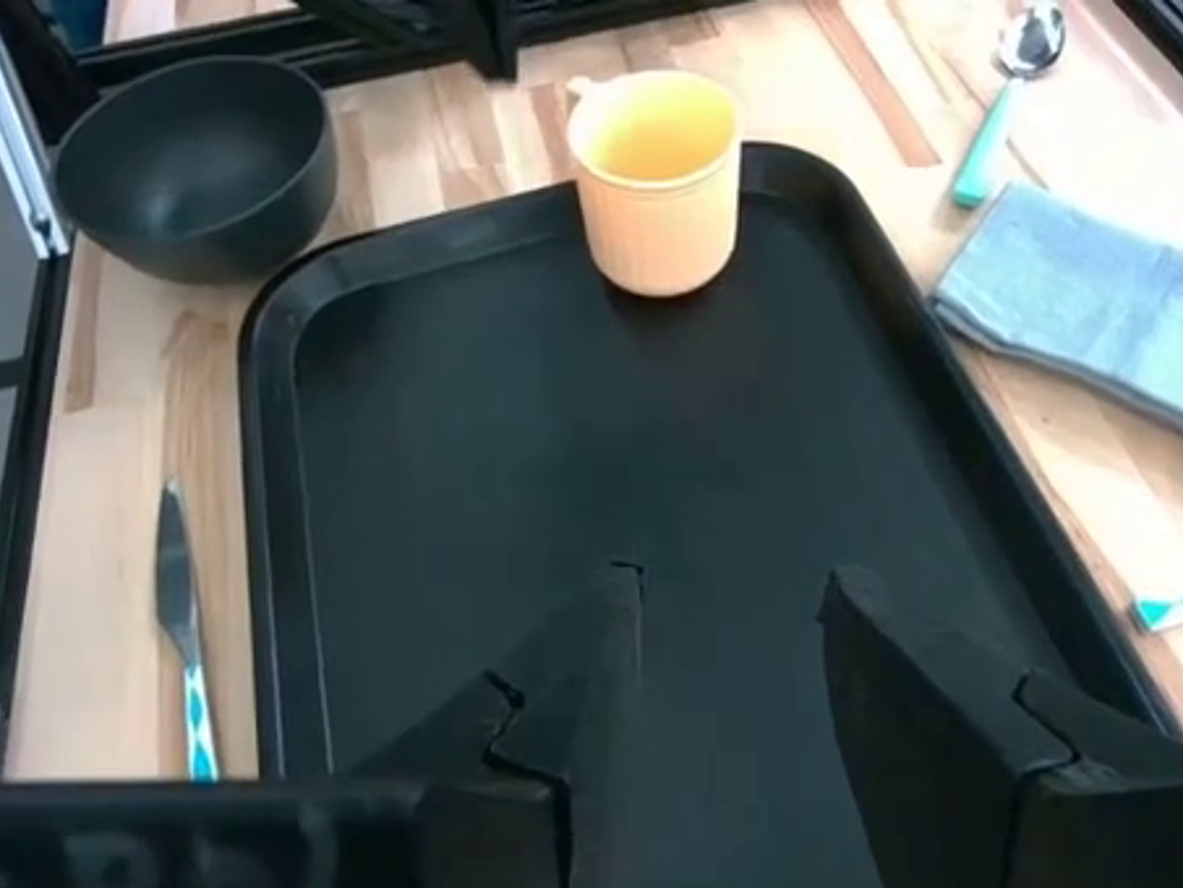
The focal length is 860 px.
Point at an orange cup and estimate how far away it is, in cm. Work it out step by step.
Location: (654, 118)
Edges: (654, 71), (654, 296)
Apparent size = 296 - 71 = 225 px
True size ≈ 11.5 cm
Distance from the camera = focal length * true size / apparent size = 860 * 11.5 / 225 = 44.0 cm
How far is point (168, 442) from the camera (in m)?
0.454
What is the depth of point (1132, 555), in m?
0.395
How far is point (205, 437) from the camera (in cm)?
45.3
